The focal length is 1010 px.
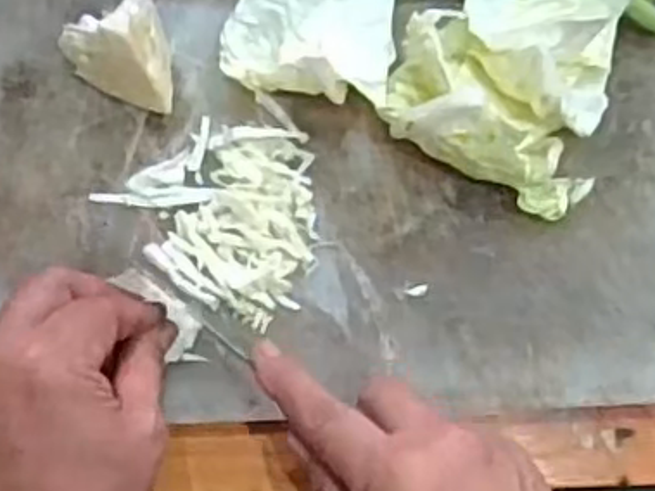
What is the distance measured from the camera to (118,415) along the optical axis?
0.367 m

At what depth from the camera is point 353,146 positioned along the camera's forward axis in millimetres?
464

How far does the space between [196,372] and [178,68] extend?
140mm

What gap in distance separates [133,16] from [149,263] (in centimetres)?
10.7

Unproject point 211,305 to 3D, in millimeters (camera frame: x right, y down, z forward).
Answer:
(-51, 26, 441)

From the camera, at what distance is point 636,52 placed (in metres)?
0.483

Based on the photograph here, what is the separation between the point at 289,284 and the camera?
0.442 metres

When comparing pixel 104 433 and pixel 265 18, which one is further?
pixel 265 18

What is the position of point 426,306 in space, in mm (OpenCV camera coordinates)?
(44, 27, 450)

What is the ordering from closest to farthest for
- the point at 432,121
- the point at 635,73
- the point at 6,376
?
the point at 6,376 → the point at 432,121 → the point at 635,73

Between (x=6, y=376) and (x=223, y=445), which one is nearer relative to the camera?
(x=6, y=376)

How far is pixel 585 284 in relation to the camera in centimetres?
45.6

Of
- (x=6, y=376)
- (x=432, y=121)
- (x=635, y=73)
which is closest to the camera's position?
(x=6, y=376)

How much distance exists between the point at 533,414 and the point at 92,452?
203 millimetres

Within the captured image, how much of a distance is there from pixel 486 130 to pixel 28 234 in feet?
0.671

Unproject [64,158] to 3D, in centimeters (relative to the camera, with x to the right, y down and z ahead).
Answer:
(-11.8, -3.9, 45.3)

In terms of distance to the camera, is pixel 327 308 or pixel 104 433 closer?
pixel 104 433

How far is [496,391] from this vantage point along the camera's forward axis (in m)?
0.444

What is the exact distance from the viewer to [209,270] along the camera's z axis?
0.441m

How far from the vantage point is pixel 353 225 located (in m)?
0.457

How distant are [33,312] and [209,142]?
12.3cm

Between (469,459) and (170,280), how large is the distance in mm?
159

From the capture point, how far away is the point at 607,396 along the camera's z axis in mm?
443
